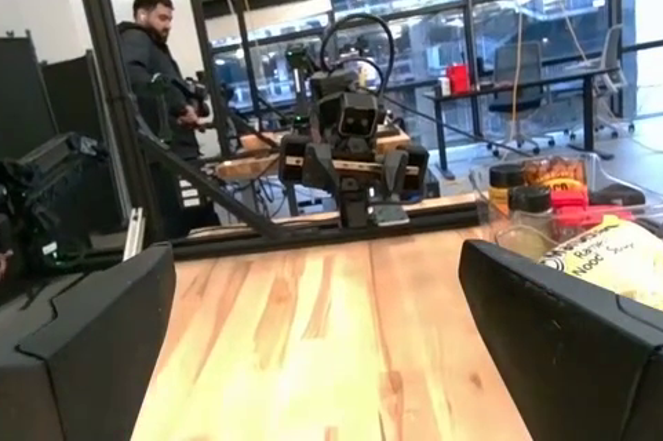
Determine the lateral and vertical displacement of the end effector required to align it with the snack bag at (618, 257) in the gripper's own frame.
In the gripper's own frame, pointing the fingers straight at the snack bag at (618, 257) calls for a shift of 241 millimetres to the right and 110 millimetres down.
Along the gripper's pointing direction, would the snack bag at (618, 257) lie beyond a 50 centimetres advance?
nope
